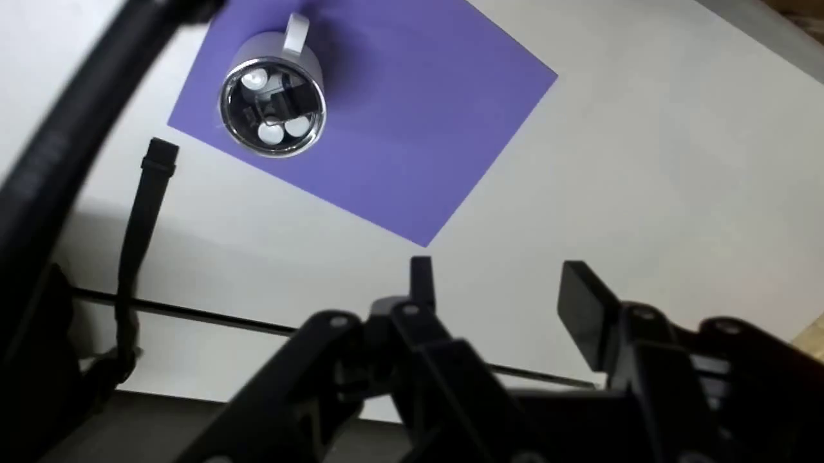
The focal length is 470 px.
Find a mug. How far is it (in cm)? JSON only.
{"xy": [273, 100], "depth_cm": 39.6}
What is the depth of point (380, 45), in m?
0.47
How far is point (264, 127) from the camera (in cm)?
40.5
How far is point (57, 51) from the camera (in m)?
0.42
